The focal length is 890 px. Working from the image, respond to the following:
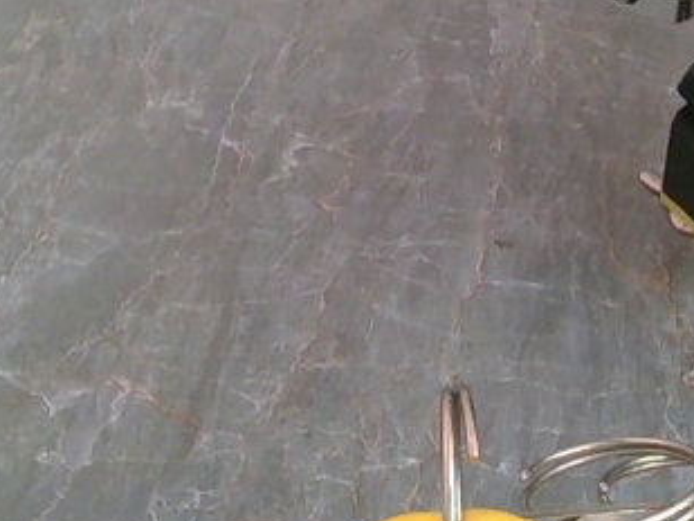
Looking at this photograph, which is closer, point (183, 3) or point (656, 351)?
point (656, 351)

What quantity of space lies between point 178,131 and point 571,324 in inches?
7.65

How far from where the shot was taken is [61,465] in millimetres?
307

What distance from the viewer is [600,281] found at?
346 mm

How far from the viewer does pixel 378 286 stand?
348 mm

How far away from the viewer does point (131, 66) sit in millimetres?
431

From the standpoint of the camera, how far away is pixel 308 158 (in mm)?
391

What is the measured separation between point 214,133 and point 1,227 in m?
0.096

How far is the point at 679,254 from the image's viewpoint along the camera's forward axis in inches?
13.88

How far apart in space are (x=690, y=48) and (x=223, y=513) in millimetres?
320

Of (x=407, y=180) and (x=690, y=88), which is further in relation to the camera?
(x=407, y=180)

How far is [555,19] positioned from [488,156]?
0.360 feet

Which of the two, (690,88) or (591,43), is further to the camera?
(591,43)

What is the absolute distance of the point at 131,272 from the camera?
1.168 ft

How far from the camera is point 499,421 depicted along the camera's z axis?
310 millimetres

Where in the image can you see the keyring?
(632,486)

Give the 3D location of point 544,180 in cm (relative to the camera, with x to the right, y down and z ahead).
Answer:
(8.7, -3.5, 38.1)

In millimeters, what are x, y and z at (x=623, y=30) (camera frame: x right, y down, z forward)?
(144, -120, 444)
